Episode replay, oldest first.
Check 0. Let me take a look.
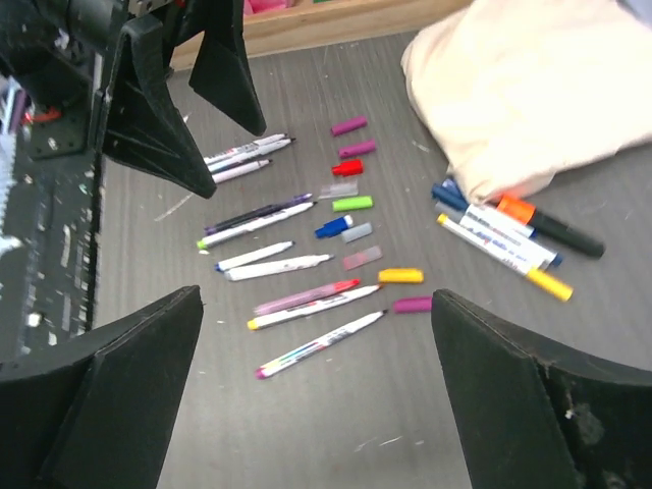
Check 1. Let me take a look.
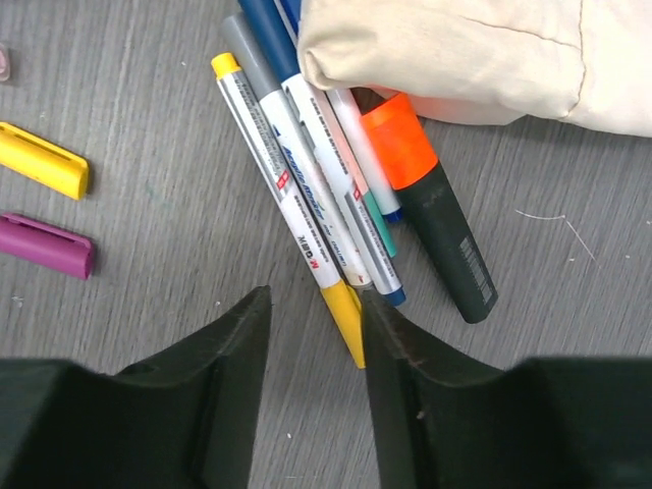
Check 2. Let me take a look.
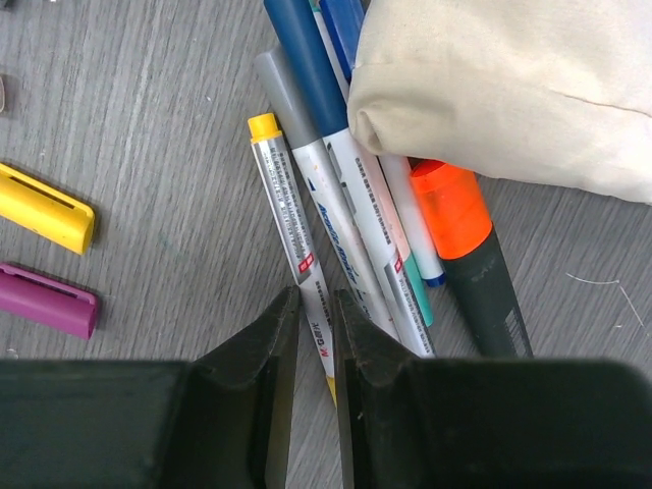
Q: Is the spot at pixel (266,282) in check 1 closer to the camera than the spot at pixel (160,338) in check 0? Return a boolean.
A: false
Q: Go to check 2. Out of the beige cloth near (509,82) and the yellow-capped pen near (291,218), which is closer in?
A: the beige cloth
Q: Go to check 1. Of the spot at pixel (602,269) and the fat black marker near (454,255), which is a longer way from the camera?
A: the spot at pixel (602,269)
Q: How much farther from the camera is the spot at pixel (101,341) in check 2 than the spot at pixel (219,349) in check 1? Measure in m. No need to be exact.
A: 0.06 meters
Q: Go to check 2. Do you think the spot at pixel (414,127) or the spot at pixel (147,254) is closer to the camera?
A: the spot at pixel (414,127)
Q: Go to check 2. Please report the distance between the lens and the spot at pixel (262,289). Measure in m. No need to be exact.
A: approx. 0.15 meters
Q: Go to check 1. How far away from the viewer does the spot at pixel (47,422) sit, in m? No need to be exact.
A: approx. 0.03 meters
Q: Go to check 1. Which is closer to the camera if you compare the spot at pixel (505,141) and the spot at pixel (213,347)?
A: the spot at pixel (213,347)
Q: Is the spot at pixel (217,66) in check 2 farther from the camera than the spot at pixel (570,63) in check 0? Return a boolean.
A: false
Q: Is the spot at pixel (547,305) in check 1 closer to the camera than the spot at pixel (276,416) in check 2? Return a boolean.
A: false
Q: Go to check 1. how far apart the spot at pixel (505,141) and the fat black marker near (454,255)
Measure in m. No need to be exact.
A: approx. 0.06 meters
